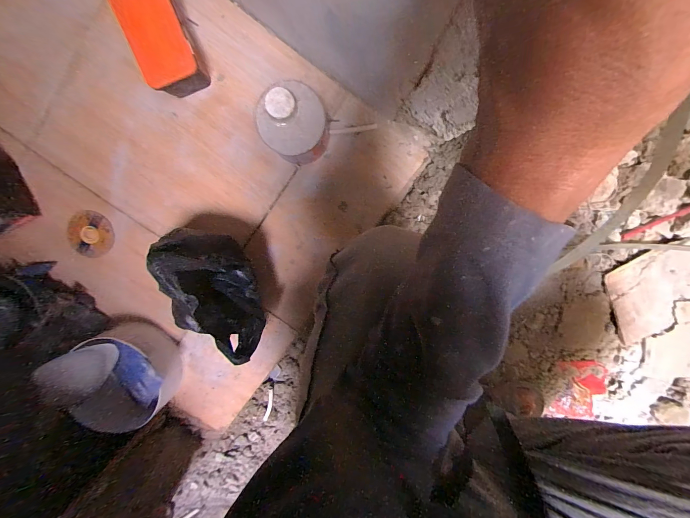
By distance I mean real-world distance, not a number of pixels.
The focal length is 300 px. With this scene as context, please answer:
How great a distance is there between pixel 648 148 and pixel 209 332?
0.771 m

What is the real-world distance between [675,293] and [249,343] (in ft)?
2.593

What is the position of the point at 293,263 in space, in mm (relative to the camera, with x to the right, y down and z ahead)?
(-95, 8, 549)

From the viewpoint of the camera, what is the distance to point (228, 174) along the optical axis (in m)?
0.530

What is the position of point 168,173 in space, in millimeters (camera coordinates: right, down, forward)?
(-320, -156, 541)

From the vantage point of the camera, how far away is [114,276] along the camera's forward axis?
0.577 meters

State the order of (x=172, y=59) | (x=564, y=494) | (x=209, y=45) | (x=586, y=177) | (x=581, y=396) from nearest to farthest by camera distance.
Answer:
1. (x=586, y=177)
2. (x=564, y=494)
3. (x=172, y=59)
4. (x=209, y=45)
5. (x=581, y=396)

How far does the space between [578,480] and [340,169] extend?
529 mm

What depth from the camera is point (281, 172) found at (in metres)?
0.516

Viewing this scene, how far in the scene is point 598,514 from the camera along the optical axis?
1.068 ft

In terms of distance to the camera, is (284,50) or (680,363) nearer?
(284,50)

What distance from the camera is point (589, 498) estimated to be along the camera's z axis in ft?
1.095

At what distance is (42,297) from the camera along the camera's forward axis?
21.52 inches

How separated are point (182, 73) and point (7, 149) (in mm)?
358

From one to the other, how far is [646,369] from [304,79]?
0.841 meters

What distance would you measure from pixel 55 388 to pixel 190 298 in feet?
1.174

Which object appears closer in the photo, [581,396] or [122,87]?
[122,87]

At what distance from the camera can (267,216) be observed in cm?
54.0

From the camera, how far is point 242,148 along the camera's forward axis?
0.509m

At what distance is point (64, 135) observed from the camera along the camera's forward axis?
529 mm

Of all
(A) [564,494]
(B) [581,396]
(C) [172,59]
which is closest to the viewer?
(A) [564,494]

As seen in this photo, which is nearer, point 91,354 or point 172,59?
point 172,59

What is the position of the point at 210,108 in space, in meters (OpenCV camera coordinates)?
(-0.230, -0.258, 0.511)
